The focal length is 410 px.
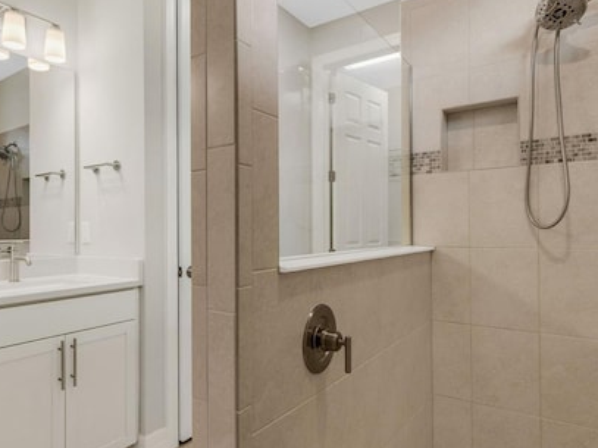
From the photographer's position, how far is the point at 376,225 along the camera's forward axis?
66.9 inches

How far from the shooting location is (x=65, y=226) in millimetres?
2191

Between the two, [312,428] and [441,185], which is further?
[441,185]

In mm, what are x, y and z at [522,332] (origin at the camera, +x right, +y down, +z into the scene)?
(848, 423, 1754)

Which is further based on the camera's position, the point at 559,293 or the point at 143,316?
the point at 143,316

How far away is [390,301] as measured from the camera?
143cm

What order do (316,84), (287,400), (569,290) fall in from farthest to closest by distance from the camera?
(569,290) → (316,84) → (287,400)

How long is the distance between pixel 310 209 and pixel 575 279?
1055 mm

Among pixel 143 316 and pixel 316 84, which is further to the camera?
pixel 143 316

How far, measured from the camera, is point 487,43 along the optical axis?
5.94 ft

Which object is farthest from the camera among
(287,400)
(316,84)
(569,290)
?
(569,290)

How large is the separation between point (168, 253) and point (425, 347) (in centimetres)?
129

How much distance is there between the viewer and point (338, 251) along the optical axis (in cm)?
135

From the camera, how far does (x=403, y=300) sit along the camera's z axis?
5.11 feet

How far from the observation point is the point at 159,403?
2.06m

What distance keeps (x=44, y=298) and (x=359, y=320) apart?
1247mm

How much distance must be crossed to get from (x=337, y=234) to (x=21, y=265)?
1.68 meters

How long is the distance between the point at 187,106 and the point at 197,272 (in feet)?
5.35

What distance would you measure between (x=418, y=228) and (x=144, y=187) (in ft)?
4.29

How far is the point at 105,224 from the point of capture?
2.12 m

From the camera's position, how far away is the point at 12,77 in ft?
6.49

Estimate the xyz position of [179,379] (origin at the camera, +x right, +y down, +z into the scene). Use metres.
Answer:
(-0.66, 0.86, 2.18)

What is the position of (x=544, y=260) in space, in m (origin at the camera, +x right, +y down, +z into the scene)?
(0.91, 0.14, 1.72)
